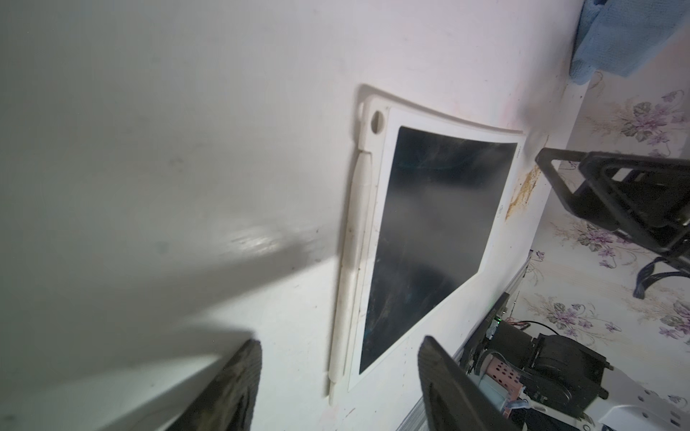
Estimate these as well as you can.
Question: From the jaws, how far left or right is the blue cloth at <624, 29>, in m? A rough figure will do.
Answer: About 0.31m right, I think.

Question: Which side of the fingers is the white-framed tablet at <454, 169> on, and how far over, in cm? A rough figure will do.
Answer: Best guess: 7cm right.

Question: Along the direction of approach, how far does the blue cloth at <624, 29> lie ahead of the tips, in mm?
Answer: 258mm forward.

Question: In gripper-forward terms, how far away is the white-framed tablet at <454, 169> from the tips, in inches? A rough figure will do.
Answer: Around 4in to go.

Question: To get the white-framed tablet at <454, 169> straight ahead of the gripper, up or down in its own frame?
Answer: It's up.

